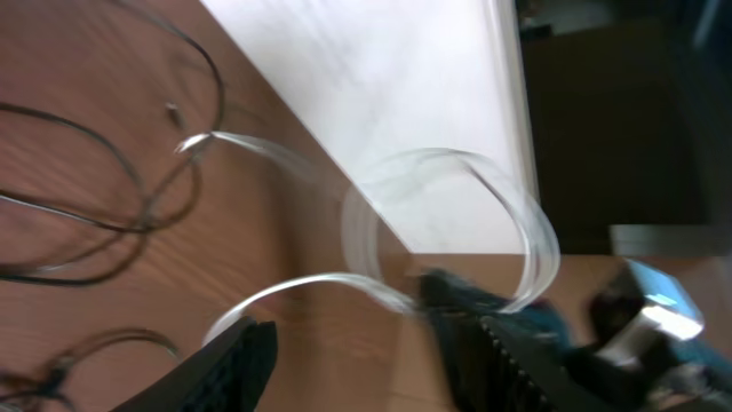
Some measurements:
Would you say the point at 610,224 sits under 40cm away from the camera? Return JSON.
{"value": false}
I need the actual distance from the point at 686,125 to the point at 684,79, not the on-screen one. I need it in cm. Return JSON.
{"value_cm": 10.0}
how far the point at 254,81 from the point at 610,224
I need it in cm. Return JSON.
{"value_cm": 88.6}
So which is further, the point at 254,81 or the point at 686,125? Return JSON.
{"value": "point at 686,125"}
